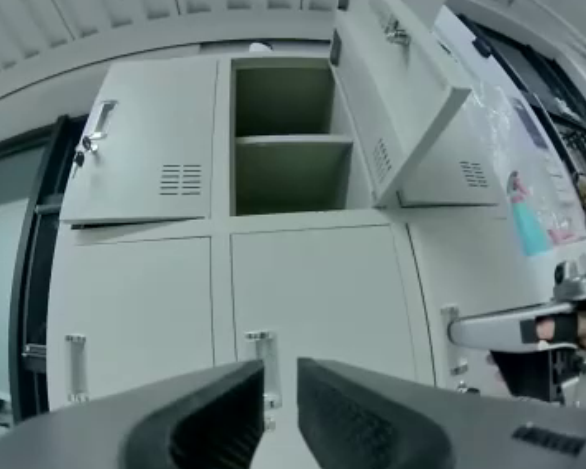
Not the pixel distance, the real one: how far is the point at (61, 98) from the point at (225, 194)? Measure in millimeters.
Straight line: 1796 millimeters.
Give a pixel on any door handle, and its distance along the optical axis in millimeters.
(271, 365), 310 millimeters
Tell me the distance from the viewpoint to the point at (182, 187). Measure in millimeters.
Approximately 379 millimeters.
